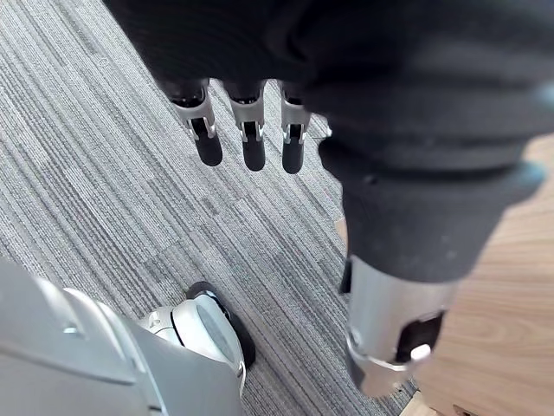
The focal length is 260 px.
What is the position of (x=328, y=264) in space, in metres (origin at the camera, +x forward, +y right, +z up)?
(0.611, 0.102, -0.117)

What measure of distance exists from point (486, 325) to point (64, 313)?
43.5 centimetres

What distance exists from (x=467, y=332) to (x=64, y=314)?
0.46 metres

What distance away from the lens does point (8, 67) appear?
53.0 cm

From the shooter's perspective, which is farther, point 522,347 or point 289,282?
point 289,282

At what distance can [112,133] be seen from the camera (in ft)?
1.81

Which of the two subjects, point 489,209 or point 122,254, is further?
point 122,254

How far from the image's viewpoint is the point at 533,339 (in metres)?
0.29

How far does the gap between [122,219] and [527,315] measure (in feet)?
2.11

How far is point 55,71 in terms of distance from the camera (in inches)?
21.77

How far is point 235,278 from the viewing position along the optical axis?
0.55 m

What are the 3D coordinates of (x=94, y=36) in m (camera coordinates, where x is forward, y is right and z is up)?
(0.593, -0.435, 0.406)

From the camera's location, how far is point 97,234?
0.50 m

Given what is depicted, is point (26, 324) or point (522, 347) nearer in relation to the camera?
point (26, 324)

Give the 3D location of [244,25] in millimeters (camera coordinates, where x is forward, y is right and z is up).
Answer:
(51, -8, 37)

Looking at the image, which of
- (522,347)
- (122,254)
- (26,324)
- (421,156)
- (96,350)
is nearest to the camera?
(421,156)

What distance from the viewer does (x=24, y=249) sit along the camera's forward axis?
1.529 ft

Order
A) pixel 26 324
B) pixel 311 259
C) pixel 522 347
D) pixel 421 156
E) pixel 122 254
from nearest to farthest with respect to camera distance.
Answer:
pixel 421 156
pixel 26 324
pixel 522 347
pixel 122 254
pixel 311 259

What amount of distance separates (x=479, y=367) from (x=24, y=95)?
949mm

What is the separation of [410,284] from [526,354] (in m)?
0.39

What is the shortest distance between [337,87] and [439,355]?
1.774ft

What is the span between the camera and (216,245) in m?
0.56

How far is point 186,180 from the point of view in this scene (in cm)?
57.2
